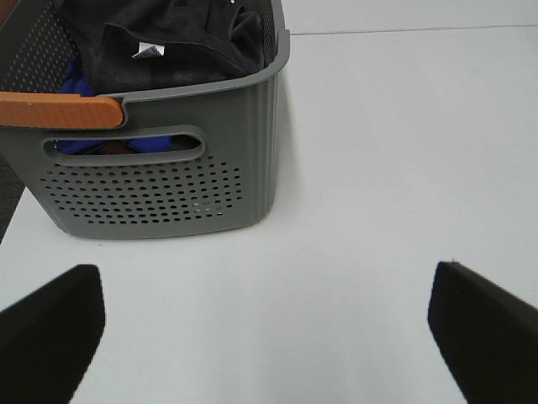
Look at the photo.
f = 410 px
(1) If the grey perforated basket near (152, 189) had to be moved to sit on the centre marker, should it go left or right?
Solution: right
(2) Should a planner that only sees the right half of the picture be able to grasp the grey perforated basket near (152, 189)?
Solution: no
